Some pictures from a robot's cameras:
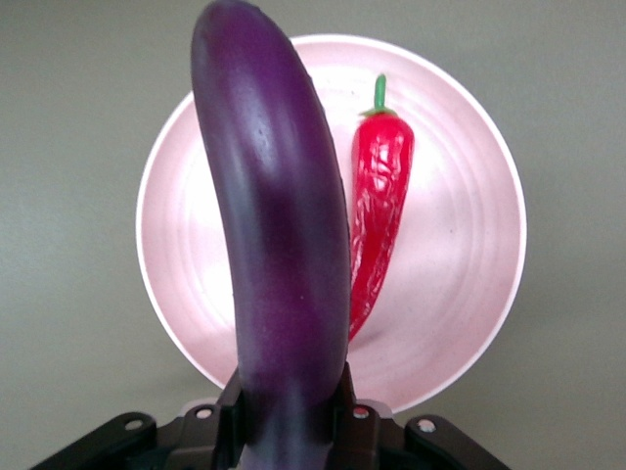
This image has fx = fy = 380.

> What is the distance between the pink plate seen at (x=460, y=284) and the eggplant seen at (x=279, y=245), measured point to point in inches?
~5.3 in.
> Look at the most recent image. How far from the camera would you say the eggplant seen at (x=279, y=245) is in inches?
~4.2 in.
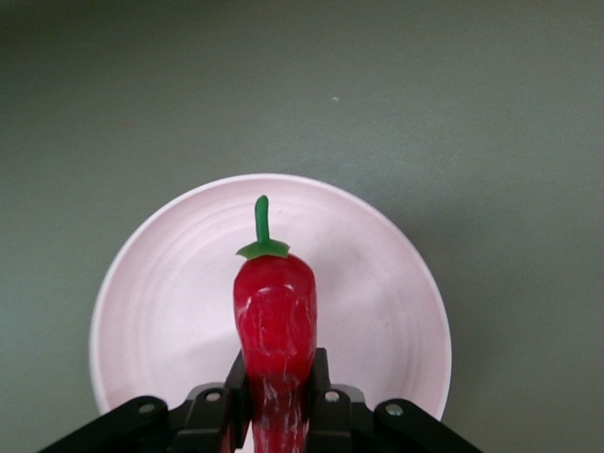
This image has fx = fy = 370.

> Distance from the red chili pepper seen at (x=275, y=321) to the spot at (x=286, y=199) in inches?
~3.7 in.
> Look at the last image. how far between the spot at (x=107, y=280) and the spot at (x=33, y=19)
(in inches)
~6.9 in.
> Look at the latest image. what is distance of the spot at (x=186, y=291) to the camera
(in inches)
~8.7 in.
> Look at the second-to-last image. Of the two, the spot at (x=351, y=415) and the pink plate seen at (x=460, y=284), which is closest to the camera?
The spot at (x=351, y=415).
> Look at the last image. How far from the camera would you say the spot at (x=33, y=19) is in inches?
~9.1 in.
